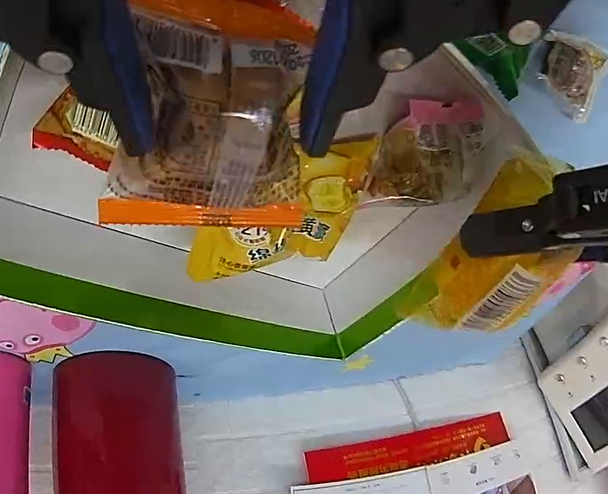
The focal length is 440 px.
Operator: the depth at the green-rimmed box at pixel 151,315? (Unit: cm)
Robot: roughly 24.5 cm
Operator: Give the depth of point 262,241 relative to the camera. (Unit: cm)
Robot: roughly 22.4 cm
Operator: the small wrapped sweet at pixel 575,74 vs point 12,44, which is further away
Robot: the small wrapped sweet at pixel 575,74
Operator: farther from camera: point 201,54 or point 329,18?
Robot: point 201,54
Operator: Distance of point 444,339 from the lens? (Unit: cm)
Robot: roughly 57.3 cm
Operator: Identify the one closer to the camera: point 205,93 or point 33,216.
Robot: point 205,93
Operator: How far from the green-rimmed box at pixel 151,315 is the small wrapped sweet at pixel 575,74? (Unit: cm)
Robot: roughly 30.0 cm
